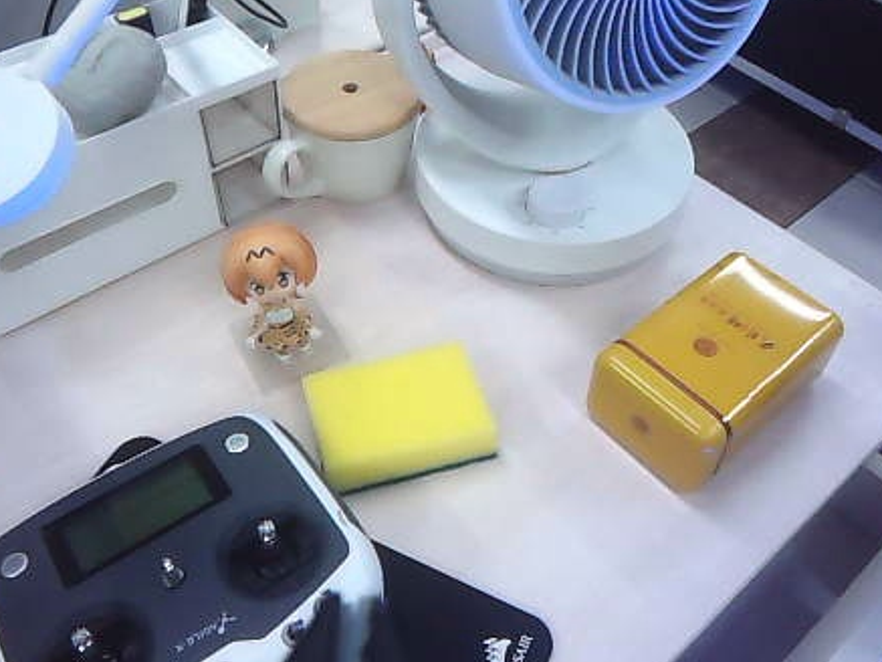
<question>distance the sponge at pixel (400, 416) and the controller at pixel (164, 566)
Give it in m. Reply in plain English.</question>
<answer>A string stretched from the sponge to the controller would measure 0.151 m.</answer>
<question>To grasp the sponge, what opening width is needed (m)? Reply in plain English.</question>
<answer>The real width of the sponge is roughly 0.101 m.</answer>
<question>nearer the camera? the controller or the sponge
Reply in plain English.</question>
<answer>Checking the controller against the sponge, the one with less depth is the controller.</answer>
